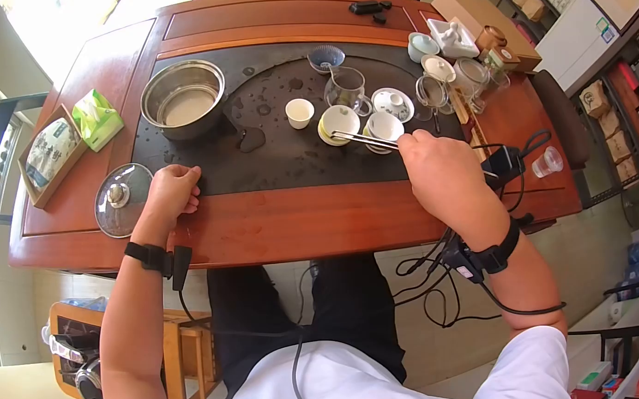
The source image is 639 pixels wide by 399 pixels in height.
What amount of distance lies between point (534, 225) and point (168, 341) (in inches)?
37.84

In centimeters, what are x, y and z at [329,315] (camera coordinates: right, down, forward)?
(2.1, 24.5, 56.7)

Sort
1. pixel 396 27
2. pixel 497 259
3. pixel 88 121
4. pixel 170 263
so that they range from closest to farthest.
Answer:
pixel 497 259
pixel 170 263
pixel 88 121
pixel 396 27

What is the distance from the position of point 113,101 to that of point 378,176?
653 mm

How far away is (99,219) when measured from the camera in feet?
1.466

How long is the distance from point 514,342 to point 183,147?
651mm

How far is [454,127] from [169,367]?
34.02 inches

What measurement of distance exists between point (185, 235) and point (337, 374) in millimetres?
342

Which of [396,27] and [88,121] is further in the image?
[396,27]

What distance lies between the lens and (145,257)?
13.17 inches

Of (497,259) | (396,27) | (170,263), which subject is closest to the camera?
(497,259)

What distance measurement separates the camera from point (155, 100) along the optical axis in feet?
1.530

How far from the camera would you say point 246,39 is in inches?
24.86

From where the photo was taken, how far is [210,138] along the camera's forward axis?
54.2 centimetres

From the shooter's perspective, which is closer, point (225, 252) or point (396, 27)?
point (225, 252)

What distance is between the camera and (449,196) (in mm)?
287

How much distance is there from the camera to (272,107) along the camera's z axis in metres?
0.582

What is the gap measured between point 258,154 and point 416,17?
716mm

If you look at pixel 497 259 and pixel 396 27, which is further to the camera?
pixel 396 27

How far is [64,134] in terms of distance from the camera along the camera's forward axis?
46.1cm

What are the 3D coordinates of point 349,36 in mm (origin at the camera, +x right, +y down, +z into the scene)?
(82, -444, 676)

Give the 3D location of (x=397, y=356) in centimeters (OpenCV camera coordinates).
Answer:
(17.4, 34.5, 54.1)

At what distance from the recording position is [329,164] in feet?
1.781
